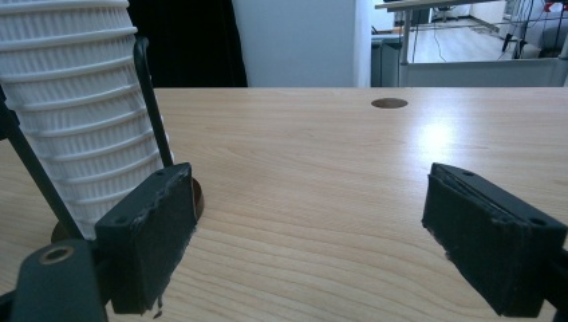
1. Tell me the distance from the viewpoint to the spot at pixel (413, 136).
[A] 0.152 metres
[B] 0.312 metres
[B] 0.312 metres
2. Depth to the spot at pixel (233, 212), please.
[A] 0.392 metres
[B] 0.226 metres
[B] 0.226 metres
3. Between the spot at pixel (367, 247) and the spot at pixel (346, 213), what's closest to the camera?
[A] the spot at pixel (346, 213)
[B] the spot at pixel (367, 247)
[B] the spot at pixel (367, 247)
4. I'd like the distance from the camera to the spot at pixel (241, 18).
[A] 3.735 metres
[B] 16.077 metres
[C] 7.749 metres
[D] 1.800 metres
[D] 1.800 metres
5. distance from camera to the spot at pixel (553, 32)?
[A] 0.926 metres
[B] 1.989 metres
[B] 1.989 metres
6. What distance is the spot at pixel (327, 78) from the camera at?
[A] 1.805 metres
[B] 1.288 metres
[A] 1.805 metres
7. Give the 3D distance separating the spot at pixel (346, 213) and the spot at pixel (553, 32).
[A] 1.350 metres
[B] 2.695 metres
[B] 2.695 metres
